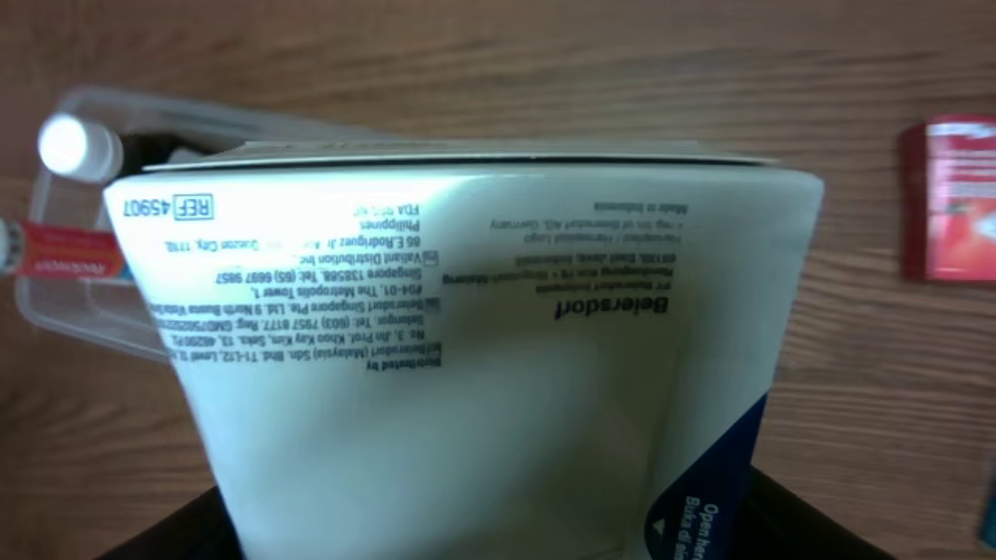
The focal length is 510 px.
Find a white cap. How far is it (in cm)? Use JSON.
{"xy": [81, 150], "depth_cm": 24.8}
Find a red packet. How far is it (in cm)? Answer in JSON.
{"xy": [950, 147], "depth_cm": 26.1}
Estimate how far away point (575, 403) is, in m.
0.067
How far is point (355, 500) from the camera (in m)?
0.069
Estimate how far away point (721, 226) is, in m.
0.060
